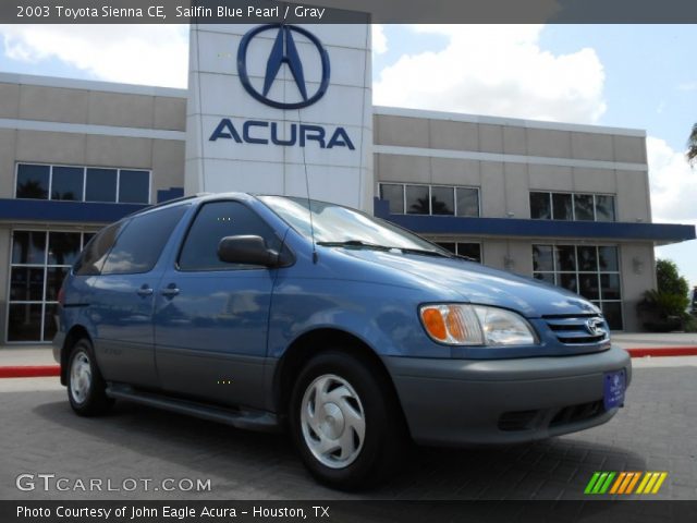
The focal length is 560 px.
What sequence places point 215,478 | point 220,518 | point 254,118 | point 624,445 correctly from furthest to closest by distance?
point 254,118 > point 624,445 > point 215,478 > point 220,518

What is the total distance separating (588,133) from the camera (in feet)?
71.7

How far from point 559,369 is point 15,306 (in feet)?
54.9

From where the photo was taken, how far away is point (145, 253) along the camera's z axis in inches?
175

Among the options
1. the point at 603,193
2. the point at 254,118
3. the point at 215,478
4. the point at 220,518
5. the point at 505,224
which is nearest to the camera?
the point at 220,518

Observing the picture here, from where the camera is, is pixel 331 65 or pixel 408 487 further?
pixel 331 65

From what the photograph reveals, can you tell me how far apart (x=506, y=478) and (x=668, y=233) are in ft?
65.3

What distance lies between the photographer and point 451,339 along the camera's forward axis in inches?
105

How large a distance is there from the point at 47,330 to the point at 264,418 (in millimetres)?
15141

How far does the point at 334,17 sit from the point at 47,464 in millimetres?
14155

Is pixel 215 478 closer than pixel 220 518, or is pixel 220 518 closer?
pixel 220 518

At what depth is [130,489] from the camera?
3.00 metres

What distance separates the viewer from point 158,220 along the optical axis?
4.55m

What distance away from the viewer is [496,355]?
2.64 meters

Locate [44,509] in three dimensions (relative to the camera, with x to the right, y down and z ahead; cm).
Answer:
(-149, 121, 276)

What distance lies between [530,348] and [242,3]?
14176 millimetres

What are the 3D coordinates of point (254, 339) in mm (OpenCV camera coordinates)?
(-552, 456, 3305)

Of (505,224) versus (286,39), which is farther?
(505,224)

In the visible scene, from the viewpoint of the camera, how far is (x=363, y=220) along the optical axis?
13.6 feet

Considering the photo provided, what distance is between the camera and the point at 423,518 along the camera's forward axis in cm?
258

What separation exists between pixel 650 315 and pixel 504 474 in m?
20.4

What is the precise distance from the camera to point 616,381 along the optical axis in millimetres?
3059

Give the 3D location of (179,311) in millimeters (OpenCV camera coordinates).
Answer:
(-1139, 333, 3793)
